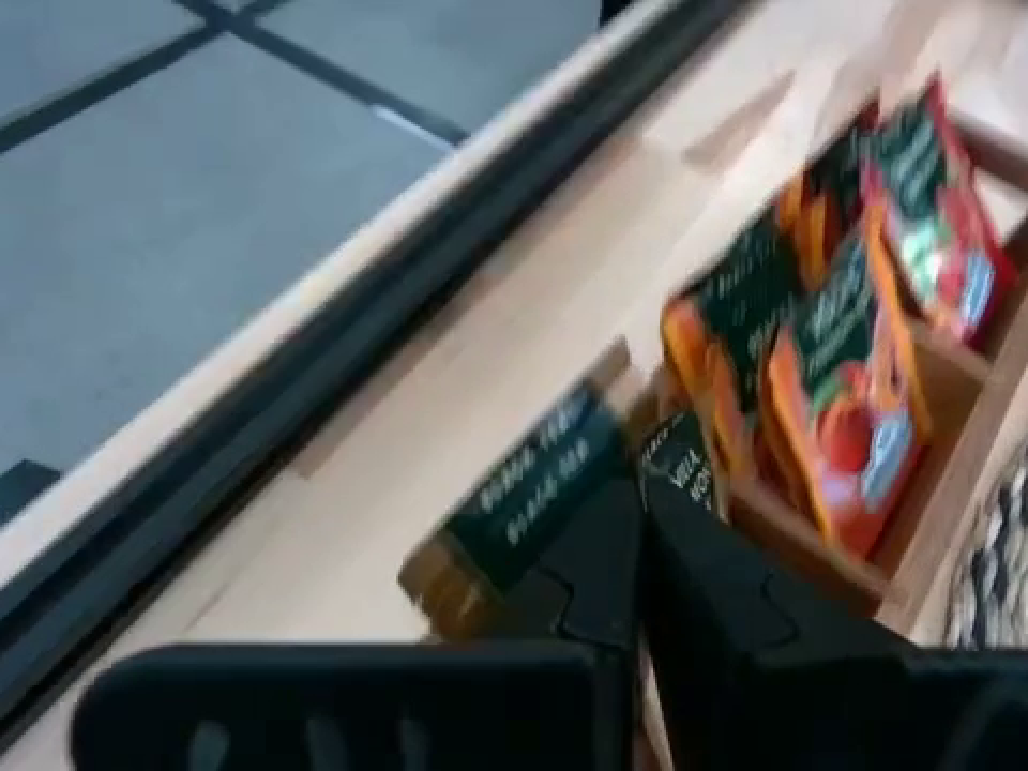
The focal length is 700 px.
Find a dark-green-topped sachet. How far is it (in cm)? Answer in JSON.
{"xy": [472, 560], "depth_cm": 12.2}
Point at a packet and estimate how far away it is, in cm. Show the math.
Location: (956, 270)
Endpoints: (893, 116), (978, 331)
Size in the image = √((978 - 893)² + (331 - 116)²) = 231 px
Physical size ≈ 6.9 cm
Distance from the camera = focal length · physical size / size in the image = 700 · 6.9 / 231 = 20.9 cm
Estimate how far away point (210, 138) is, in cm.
142.2
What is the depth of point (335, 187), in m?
1.385
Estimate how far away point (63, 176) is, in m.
1.309
